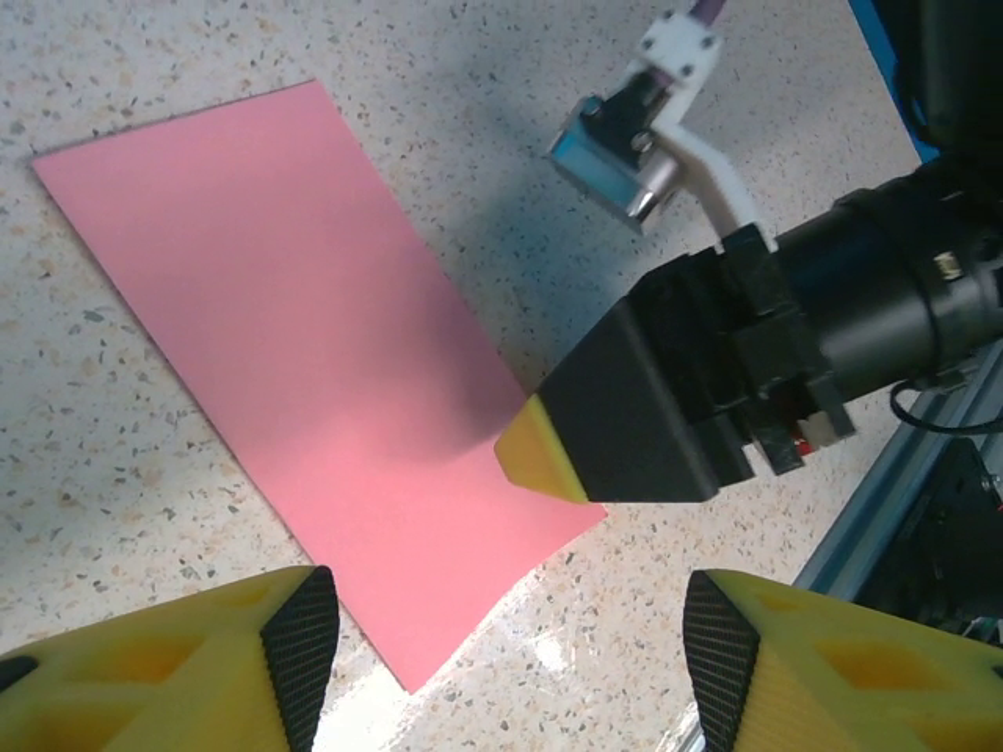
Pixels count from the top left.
How far into the scene is the pink paper at (242, 223), counting from the camera? Answer in a sentence.
Answer:
The z-distance from the camera to the pink paper at (242, 223) is 20cm.
Would the pink paper at (242, 223) make it through a 17cm-wide passage?
Answer:
Yep
The pink paper at (242, 223): how long? Answer in a sentence.
Answer:
In the real world, the longest dimension of the pink paper at (242, 223) is about 20cm.
